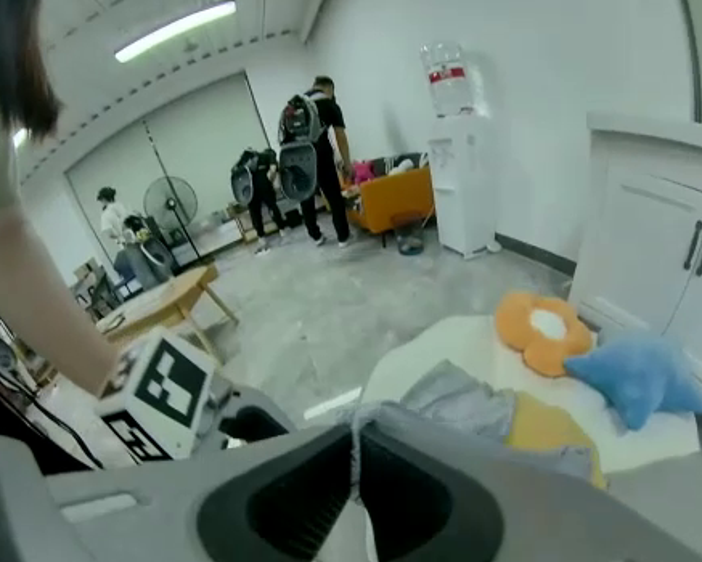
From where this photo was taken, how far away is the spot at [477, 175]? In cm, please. 131.8 cm
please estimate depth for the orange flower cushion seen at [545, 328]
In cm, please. 55.3 cm
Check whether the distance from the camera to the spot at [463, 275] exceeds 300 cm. no
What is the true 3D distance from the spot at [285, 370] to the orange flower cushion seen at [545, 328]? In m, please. 1.024 m
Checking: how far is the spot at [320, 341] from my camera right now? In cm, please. 117.8 cm
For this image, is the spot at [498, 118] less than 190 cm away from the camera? yes
